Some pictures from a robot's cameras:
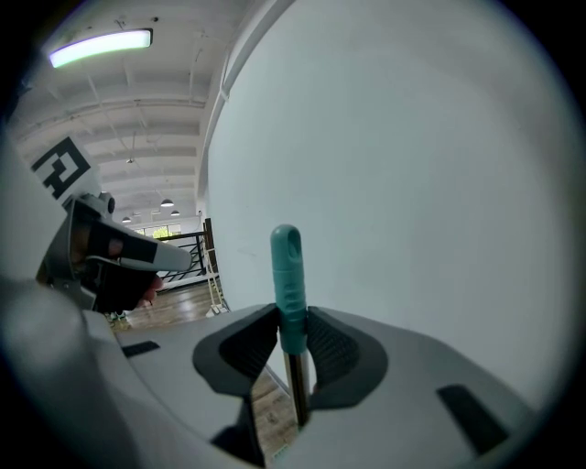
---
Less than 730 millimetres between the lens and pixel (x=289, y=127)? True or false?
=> True
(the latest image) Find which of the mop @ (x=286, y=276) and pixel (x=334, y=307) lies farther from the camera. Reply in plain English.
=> I'd go with pixel (x=334, y=307).
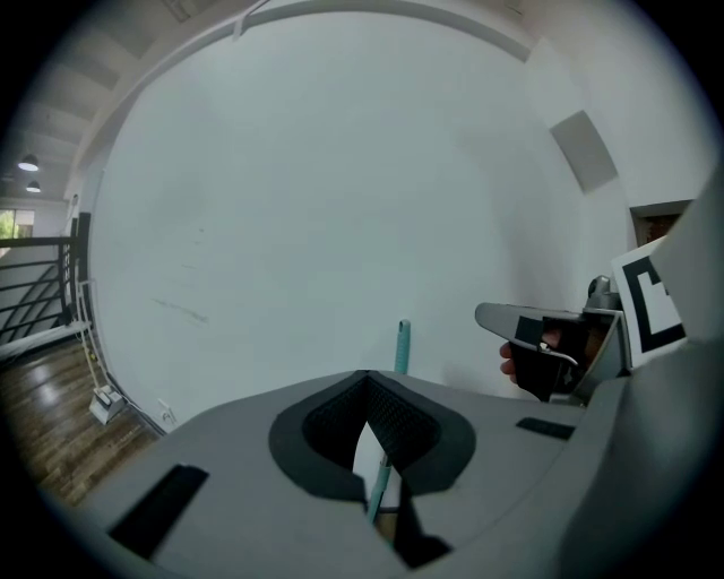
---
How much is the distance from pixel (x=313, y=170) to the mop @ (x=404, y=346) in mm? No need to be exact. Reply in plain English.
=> Just about 381 millimetres.
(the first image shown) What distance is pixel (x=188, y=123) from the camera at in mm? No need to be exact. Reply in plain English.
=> The camera is 2415 millimetres from pixel (x=188, y=123).
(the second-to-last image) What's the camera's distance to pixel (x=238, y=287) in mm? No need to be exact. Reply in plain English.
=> It's 899 millimetres away.
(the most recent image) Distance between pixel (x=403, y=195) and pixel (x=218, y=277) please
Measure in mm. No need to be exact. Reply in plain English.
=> Estimated: 414 millimetres.
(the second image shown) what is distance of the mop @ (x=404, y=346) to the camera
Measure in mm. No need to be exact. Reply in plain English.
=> About 317 millimetres from the camera.
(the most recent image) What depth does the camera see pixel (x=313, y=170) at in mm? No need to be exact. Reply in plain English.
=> About 279 millimetres from the camera.
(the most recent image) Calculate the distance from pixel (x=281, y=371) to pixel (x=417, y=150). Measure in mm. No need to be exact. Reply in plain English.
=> 537 millimetres
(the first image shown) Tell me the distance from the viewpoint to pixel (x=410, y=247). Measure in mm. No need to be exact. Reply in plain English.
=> Looks like 150 millimetres.
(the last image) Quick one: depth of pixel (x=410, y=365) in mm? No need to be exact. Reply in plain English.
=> 325 millimetres.
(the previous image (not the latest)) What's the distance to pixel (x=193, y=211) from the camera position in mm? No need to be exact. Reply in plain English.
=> Around 5242 millimetres.
